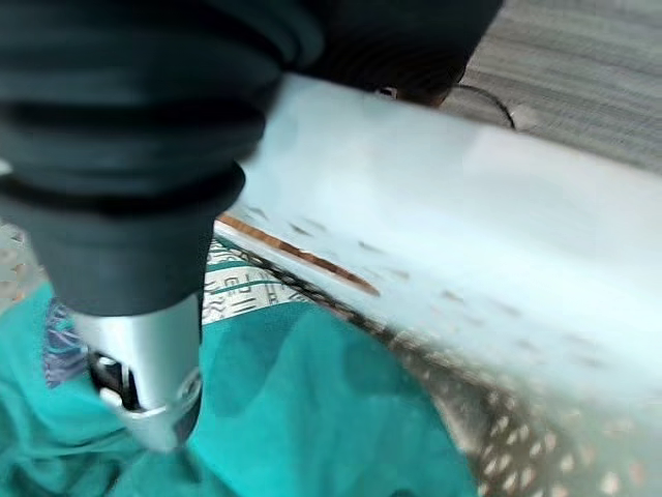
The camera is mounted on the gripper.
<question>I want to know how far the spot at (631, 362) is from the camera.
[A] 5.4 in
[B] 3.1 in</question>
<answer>[B]</answer>
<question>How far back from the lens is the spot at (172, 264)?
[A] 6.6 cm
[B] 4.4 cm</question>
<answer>[A]</answer>
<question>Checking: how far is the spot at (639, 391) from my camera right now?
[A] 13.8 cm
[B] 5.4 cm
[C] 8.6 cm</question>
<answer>[C]</answer>
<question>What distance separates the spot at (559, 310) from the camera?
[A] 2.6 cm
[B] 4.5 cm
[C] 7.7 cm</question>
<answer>[C]</answer>
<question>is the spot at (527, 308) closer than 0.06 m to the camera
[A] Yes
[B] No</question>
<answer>[B]</answer>
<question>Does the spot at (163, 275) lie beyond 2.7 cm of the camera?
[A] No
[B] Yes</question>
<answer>[B]</answer>
